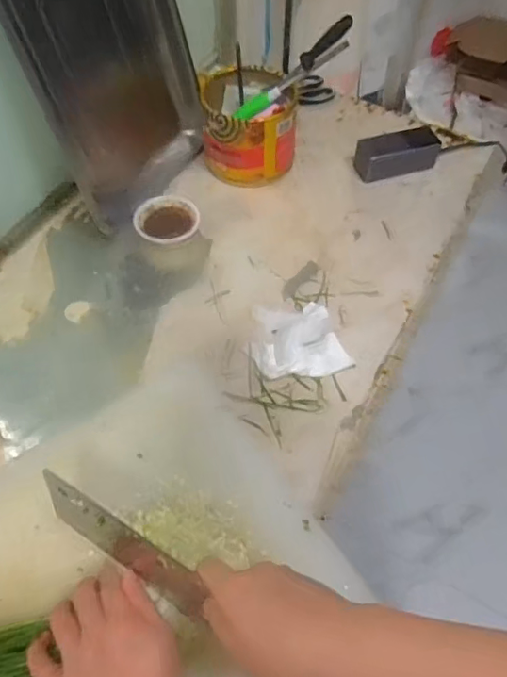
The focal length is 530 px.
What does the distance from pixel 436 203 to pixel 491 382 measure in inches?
35.64

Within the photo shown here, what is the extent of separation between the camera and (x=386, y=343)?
0.663 m

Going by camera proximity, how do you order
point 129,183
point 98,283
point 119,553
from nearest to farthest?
point 119,553 → point 98,283 → point 129,183

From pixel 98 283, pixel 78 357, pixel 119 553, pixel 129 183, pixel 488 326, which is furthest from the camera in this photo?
pixel 488 326

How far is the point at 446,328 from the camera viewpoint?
162.5cm

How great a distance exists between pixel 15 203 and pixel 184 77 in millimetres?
313

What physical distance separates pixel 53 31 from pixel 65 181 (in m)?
0.184

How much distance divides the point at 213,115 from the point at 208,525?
544 millimetres

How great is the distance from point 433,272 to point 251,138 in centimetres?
31.4

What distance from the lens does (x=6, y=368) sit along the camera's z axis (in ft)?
2.106

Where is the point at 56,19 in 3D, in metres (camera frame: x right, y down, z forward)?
(-0.239, -0.387, 0.648)

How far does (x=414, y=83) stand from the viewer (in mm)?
1771

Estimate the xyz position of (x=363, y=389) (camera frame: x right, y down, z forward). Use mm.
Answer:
(130, 61, 632)

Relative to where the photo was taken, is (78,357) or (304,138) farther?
(304,138)

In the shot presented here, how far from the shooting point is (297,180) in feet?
2.709

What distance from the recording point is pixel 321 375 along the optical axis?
2.089 ft

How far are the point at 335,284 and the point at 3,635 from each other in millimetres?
530

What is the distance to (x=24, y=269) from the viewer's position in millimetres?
731

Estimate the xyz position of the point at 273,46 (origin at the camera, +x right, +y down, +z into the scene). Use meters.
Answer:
(0.039, -0.568, 1.041)

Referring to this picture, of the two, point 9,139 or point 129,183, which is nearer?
point 9,139

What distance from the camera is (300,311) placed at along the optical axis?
687mm

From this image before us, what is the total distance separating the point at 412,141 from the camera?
0.822 meters

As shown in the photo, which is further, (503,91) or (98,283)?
(503,91)
